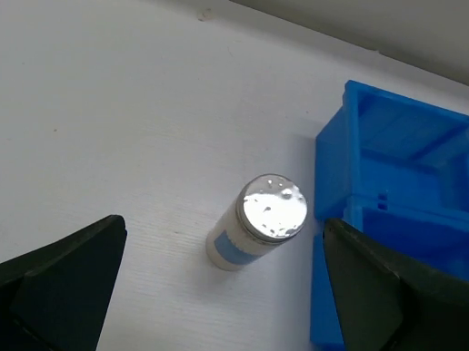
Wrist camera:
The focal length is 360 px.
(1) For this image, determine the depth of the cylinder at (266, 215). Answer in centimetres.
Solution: 29.0 cm.
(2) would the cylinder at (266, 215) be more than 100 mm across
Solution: No
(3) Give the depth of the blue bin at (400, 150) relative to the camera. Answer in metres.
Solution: I'd say 0.525 m.
